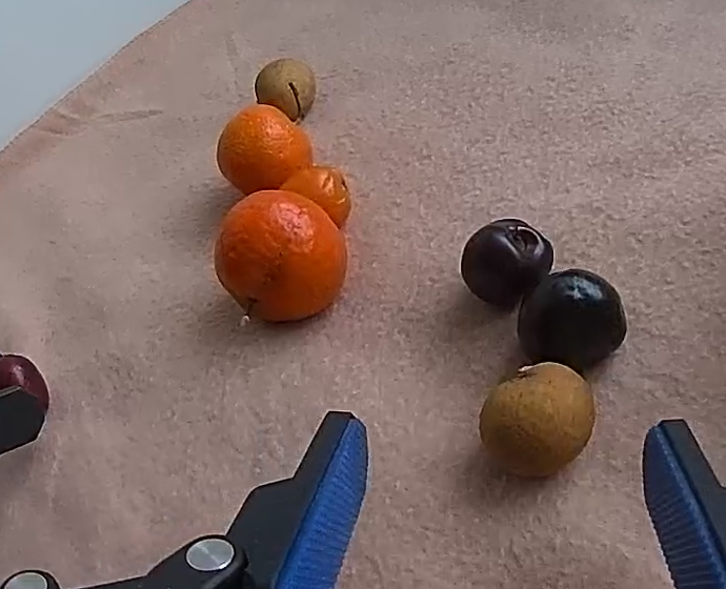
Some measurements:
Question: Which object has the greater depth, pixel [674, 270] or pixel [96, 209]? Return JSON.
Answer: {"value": "pixel [96, 209]"}

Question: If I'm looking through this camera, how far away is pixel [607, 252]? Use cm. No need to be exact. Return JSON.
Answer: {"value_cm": 18}

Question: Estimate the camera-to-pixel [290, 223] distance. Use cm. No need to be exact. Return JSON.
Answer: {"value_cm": 18}

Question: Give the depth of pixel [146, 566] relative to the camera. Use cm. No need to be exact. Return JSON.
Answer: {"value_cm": 16}

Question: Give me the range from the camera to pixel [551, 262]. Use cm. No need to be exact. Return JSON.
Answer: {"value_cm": 17}

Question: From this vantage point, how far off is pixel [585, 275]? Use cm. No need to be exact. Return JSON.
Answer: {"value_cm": 15}

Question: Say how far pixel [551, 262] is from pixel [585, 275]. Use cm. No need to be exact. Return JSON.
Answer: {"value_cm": 2}

